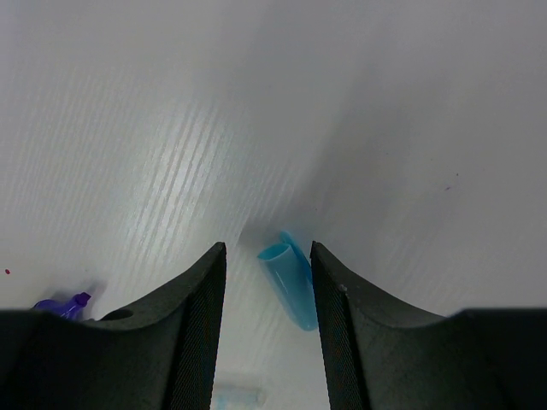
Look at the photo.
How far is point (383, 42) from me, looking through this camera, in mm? 140mm, roughly.
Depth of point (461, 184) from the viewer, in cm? Approximately 14.8cm.
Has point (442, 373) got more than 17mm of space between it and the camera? Yes.
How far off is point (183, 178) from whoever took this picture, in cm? It's roughly 16.1cm from the lens.
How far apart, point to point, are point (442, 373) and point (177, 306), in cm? My estimate is 6.0cm.
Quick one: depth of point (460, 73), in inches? Maybe 5.5in.
